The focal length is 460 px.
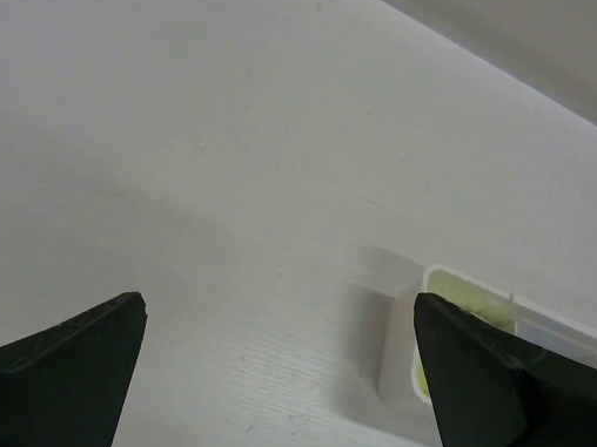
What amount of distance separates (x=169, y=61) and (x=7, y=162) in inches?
6.04

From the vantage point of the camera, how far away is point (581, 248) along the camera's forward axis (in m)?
0.479

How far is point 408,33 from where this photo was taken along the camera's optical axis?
532mm

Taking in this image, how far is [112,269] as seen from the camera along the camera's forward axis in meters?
0.300

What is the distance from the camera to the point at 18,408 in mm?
82

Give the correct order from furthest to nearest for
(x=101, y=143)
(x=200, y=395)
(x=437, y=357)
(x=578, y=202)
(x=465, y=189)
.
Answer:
(x=578, y=202)
(x=465, y=189)
(x=101, y=143)
(x=200, y=395)
(x=437, y=357)

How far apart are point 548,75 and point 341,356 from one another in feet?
1.573

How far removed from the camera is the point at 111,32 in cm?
38.5

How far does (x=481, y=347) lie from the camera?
0.096m

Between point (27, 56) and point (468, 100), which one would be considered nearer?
point (27, 56)

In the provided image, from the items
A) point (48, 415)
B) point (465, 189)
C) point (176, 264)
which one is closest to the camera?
point (48, 415)

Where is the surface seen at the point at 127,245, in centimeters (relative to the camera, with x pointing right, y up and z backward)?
(-11.6, -1.5, -31.1)

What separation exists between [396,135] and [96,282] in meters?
0.301

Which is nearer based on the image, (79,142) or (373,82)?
(79,142)

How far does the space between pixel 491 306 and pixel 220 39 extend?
326 mm

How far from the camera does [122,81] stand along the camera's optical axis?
1.207 feet

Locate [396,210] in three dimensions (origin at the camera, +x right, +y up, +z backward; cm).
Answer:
(8.7, 1.1, -41.0)

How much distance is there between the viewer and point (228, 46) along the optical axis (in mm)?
425

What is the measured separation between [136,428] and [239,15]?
368 mm

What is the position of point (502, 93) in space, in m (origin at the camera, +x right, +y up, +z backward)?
(0.241, 0.154, -0.549)

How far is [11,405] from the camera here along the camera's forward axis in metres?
0.080

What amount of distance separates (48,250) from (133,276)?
5.4 cm

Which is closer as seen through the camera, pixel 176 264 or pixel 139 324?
pixel 139 324
